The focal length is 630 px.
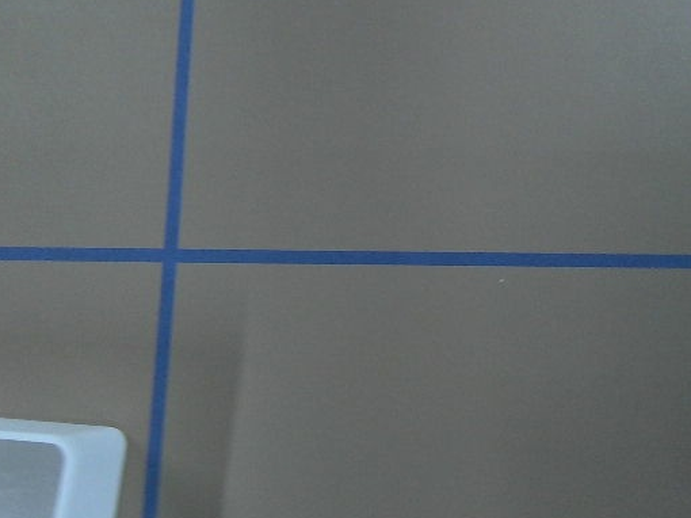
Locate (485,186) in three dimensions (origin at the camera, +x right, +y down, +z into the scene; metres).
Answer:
(0.103, -0.053, 0.459)

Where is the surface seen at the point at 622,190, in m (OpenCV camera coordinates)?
(0.204, -0.051, 0.456)

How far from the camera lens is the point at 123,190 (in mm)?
467

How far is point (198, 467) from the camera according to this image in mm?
438

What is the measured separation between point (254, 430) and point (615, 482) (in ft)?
0.835

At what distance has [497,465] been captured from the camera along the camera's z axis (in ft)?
1.415

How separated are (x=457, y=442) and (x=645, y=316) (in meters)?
0.163

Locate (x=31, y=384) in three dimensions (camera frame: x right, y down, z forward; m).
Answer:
(-0.218, 0.088, 0.450)

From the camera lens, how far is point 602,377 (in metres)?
0.438

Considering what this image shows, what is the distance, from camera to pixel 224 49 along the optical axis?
1.571ft

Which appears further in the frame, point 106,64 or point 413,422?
point 106,64

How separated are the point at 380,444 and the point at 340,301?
0.103 m

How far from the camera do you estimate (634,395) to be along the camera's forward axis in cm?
43.5

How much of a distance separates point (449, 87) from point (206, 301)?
0.237m

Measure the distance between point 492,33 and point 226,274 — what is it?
268mm

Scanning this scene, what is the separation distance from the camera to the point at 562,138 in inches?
18.20

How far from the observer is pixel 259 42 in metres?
0.479

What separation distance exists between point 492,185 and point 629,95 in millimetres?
126

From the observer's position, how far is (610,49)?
0.471 metres
